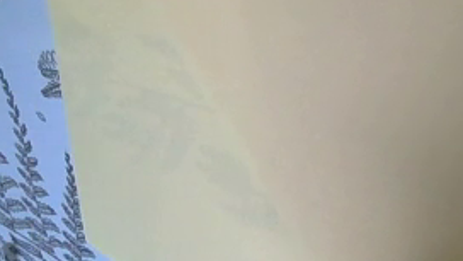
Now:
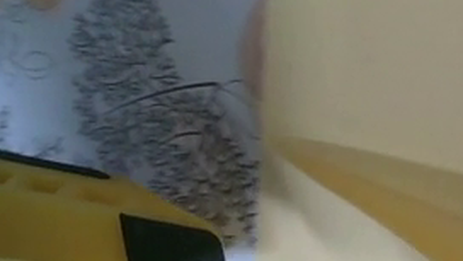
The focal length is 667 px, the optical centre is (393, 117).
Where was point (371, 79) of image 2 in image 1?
out of view
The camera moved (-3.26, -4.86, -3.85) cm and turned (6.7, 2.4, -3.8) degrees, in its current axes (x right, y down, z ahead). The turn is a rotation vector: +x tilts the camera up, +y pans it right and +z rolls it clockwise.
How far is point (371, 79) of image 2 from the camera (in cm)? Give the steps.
In image 1: out of view, so can't triangulate
Estimated depth ≈ 12.6 cm
